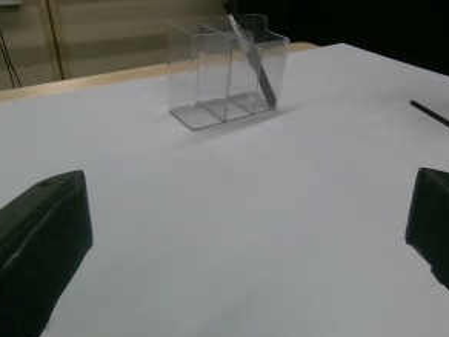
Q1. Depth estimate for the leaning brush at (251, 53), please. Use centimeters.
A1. 34.6 centimeters

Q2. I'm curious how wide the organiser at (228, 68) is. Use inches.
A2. 5.2 inches

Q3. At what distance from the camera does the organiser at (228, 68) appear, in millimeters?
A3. 339 millimeters

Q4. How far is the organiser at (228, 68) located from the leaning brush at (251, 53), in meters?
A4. 0.031 meters

